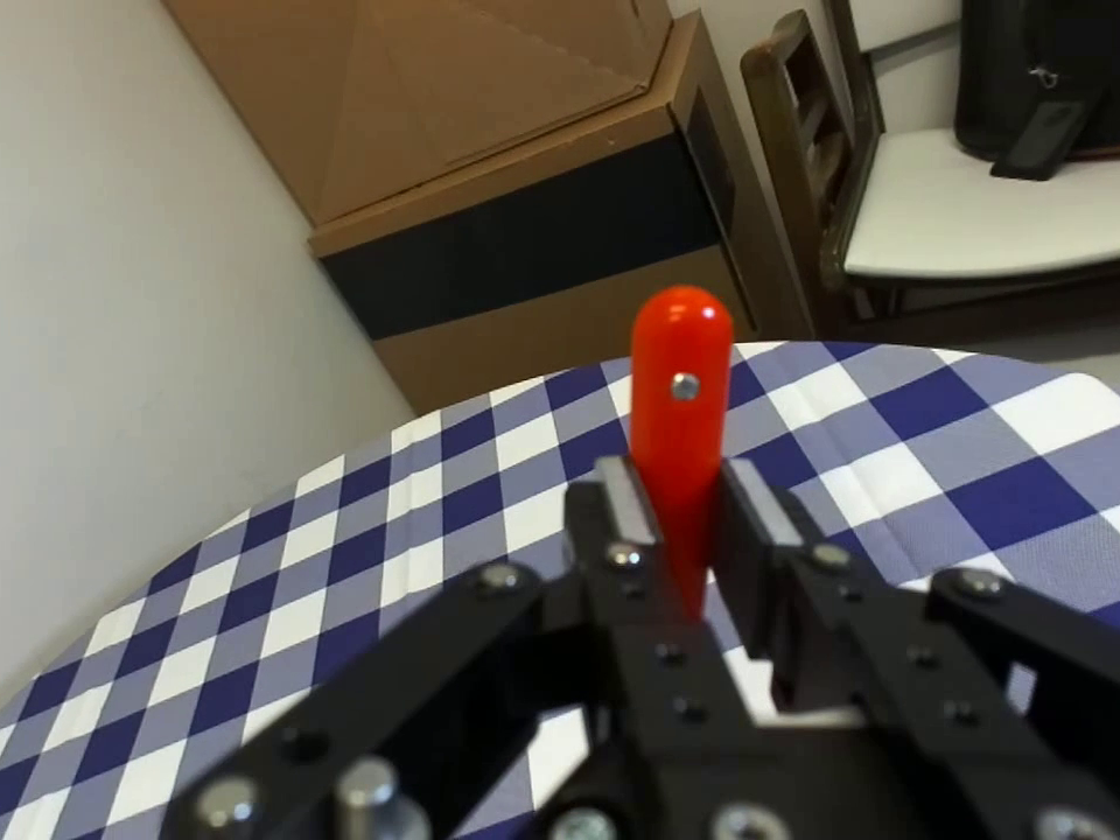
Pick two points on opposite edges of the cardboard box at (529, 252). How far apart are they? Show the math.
Physical size ~ 62.4 cm
Edges: (356, 314), (754, 173)
Apparent size = sqrt((754 - 356)**2 + (314 - 173)**2) = 422 px
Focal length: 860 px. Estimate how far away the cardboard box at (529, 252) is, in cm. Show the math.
Depth = focal length * physical size / apparent size = 860 * 62.4 / 422 = 127.2 cm
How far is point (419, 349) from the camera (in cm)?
136.1
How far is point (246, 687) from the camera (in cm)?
53.4
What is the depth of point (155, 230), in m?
1.021
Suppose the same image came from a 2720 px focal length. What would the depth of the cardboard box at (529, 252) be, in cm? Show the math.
Depth = focal length * physical size / apparent size = 2720 * 62.4 / 422 = 402.2 cm
